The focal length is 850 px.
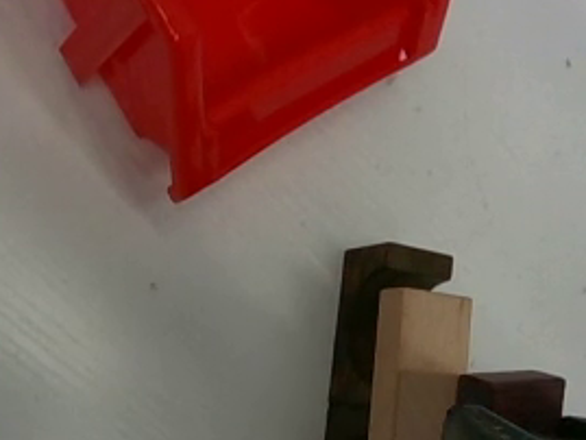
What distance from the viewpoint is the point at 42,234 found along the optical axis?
278mm

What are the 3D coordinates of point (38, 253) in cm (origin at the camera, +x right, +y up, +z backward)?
(-8.5, -1.1, -27.6)

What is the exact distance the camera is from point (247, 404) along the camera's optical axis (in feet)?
1.004

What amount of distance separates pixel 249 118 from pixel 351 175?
75mm

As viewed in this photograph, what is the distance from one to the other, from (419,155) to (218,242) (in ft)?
0.324

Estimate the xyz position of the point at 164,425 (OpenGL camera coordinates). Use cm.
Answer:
(-4.5, -7.2, -28.9)

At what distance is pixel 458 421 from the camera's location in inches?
5.68

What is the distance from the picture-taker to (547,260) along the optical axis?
1.270 ft

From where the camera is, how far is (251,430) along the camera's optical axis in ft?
1.002

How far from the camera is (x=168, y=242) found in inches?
11.80

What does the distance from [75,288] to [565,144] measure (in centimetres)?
23.6

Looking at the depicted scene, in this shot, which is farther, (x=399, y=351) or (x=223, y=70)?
(x=223, y=70)

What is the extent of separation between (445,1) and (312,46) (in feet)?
0.180

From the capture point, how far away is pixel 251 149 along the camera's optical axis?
11.27 inches

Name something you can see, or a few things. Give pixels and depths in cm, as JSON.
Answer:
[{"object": "tower", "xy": [397, 417], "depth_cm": 28.7}]

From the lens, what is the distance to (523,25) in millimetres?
397

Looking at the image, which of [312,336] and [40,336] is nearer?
[40,336]

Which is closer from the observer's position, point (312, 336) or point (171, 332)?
point (171, 332)
